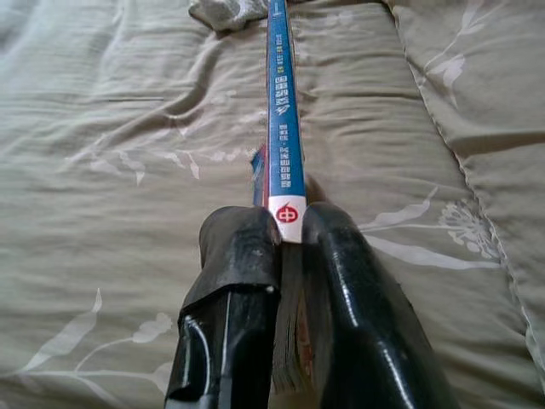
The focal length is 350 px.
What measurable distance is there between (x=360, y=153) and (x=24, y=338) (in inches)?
13.29

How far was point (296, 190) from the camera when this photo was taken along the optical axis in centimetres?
10.7

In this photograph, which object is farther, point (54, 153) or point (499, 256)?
point (54, 153)

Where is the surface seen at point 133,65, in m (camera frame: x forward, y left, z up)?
(0.470, 0.189, 0.188)

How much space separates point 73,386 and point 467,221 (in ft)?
1.110

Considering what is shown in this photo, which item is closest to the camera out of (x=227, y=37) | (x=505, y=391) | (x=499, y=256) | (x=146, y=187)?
(x=505, y=391)

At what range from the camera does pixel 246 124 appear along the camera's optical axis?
1.289 feet

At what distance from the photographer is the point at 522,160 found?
0.804 feet

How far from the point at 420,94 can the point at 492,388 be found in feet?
0.985

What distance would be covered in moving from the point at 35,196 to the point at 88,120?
0.374 ft

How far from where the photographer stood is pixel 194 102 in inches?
16.58

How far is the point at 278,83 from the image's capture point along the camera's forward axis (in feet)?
0.492

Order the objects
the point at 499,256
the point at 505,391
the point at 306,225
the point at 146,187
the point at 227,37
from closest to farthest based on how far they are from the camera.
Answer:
the point at 306,225 < the point at 505,391 < the point at 499,256 < the point at 146,187 < the point at 227,37

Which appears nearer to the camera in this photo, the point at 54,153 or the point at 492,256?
the point at 492,256

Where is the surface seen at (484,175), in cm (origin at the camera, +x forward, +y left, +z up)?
(27.5, -17.7, 2.0)

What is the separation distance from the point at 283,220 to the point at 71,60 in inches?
20.56

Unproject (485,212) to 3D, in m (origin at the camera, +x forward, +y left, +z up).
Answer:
(0.271, -0.175, -0.010)

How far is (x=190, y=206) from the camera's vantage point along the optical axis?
32.8 centimetres

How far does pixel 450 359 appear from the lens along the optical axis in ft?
0.767

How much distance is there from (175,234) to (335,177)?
0.162m

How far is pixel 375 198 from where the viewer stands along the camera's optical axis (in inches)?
12.53

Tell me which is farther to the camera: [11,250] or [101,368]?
[11,250]

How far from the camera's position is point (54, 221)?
0.325m
